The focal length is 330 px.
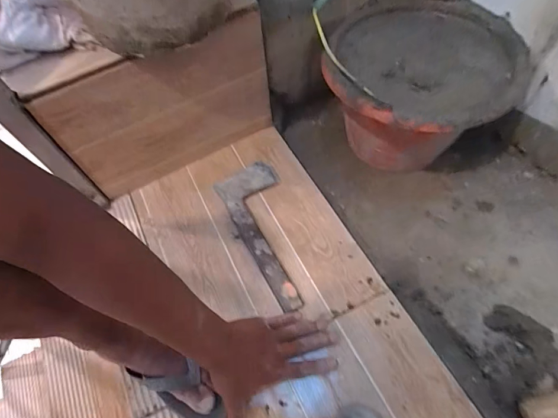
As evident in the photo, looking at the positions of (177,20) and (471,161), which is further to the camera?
(471,161)

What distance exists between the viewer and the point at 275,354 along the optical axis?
0.432 metres

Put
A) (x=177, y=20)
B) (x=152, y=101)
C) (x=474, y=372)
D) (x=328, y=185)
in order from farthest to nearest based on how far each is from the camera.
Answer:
(x=328, y=185)
(x=152, y=101)
(x=474, y=372)
(x=177, y=20)

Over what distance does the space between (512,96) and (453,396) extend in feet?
1.366

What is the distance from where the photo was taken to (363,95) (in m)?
0.514

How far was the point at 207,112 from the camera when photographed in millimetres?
613

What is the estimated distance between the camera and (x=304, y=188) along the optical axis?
626mm

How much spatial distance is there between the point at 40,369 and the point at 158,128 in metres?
0.856

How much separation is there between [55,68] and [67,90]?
0.124ft

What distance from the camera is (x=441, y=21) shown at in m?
0.604

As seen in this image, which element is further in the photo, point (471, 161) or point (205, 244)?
point (471, 161)

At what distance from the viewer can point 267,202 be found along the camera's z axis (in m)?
0.611

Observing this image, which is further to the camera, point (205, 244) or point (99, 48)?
point (205, 244)

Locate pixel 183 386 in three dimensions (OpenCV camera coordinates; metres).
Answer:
(-0.128, 0.237, 0.422)

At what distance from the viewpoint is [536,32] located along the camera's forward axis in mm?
544

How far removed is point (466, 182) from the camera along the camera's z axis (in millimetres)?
644

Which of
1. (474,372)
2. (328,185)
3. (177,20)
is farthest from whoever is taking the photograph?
(328,185)

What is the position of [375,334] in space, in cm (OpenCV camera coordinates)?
(13.9, 18.3, 48.1)

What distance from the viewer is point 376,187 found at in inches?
25.56

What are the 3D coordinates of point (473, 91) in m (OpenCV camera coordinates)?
(0.280, -0.169, 0.515)

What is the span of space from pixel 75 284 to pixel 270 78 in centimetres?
51.7

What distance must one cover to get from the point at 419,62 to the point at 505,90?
132 millimetres

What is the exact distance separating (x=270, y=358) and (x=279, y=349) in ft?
0.087
